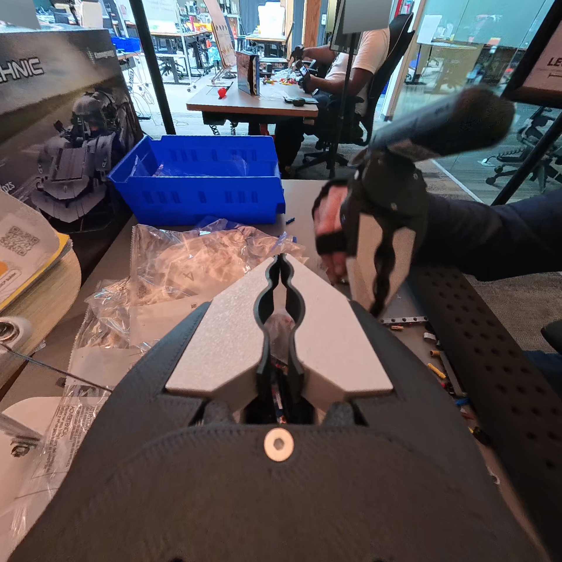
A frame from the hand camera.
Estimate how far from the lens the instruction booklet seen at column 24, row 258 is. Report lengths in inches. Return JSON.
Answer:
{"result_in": 5.1}
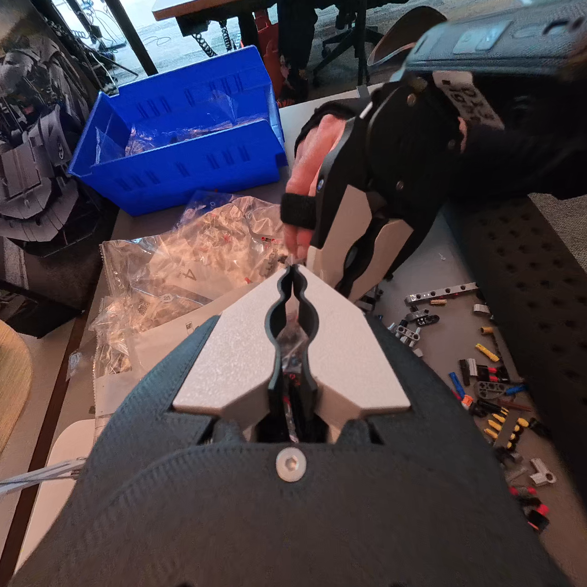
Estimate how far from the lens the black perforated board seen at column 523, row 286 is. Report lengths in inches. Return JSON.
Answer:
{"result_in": 9.7}
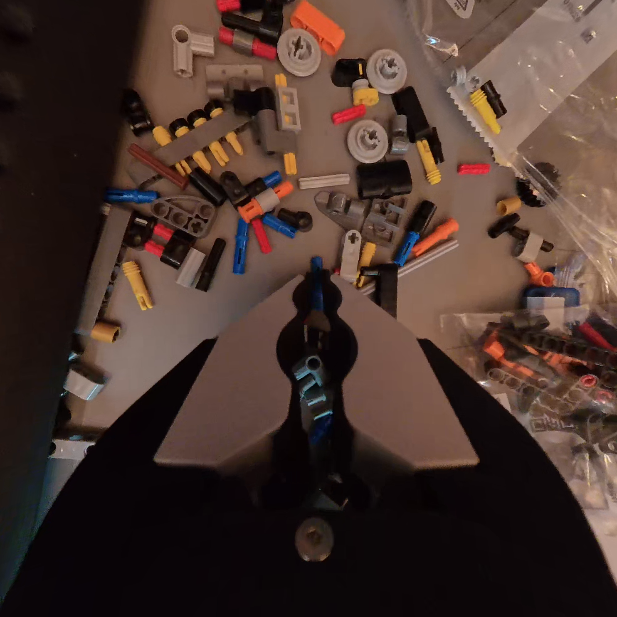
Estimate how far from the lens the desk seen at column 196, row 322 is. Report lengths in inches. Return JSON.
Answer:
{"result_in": 5.9}
